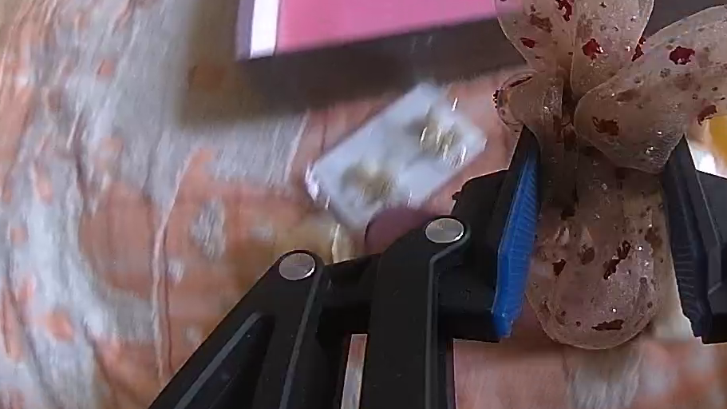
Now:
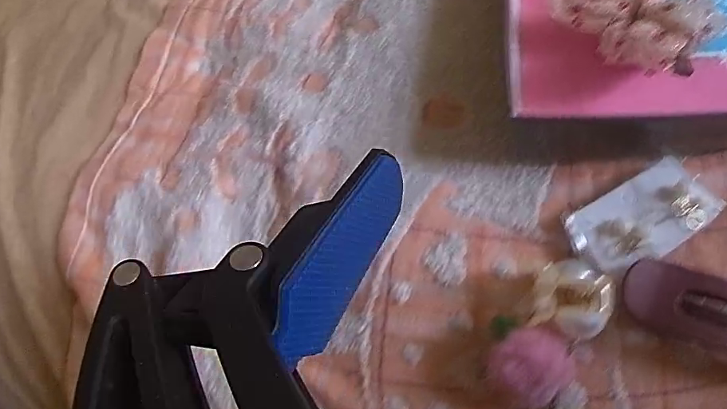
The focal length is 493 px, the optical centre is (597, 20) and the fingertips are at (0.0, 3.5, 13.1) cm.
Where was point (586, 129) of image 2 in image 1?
[314, 61]
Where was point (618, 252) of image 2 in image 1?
[367, 201]
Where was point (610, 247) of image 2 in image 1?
[356, 196]
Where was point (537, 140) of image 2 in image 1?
[288, 87]
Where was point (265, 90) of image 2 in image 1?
[67, 85]
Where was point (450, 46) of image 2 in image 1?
[218, 4]
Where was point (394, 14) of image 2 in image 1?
out of view
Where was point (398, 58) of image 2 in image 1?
[173, 26]
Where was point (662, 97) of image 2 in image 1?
[414, 15]
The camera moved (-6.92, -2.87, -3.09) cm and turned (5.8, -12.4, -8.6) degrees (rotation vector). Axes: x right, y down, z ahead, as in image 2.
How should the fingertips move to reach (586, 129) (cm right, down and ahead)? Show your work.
In image 1: (314, 61)
Lens distortion: too large to triangulate
Estimated depth ≈ 22.0 cm
Right of the camera = (x − centre x) × depth ÷ focal length = (586 − 597) × 22.0 ÷ 493 = -0.5 cm
Down from the camera = (y − centre y) × depth ÷ focal length = (129 − 20) × 22.0 ÷ 493 = 4.9 cm
Offset = (right, down, depth) − fingertips = (-0.5, 4.9, 22.0) − (0.0, 3.5, 13.1) = (-0.5, 1.4, 8.9) cm
If I closed now, would that point be between the fingertips? no
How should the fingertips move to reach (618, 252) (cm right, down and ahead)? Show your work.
In image 1: (367, 201)
Lens distortion: too large to triangulate
Estimated depth ≈ 19.8 cm
Right of the camera ≈ 0.9 cm
Down from the camera ≈ 10.1 cm
Offset = (right, down, depth) − fingertips = (0.9, 10.1, 19.8) − (0.0, 3.5, 13.1) = (0.9, 6.6, 6.7) cm
If I closed now, would that point be between the fingertips? no
